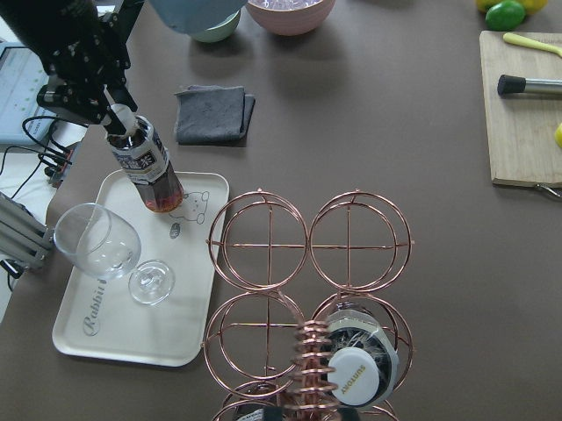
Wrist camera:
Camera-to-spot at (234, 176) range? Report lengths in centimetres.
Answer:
67.1 cm, roughly.
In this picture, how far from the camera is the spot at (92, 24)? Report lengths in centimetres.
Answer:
Its depth is about 35.9 cm.
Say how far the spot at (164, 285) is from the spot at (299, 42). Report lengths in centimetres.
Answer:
I'd say 53.3 cm.
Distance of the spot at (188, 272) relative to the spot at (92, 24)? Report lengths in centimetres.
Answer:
About 34.7 cm.
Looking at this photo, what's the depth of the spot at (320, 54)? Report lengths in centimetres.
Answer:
Its depth is about 78.9 cm.
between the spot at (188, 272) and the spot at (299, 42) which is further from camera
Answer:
The spot at (299, 42) lies farther out.
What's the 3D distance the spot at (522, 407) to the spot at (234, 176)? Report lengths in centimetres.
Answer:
Roughly 50.6 cm.
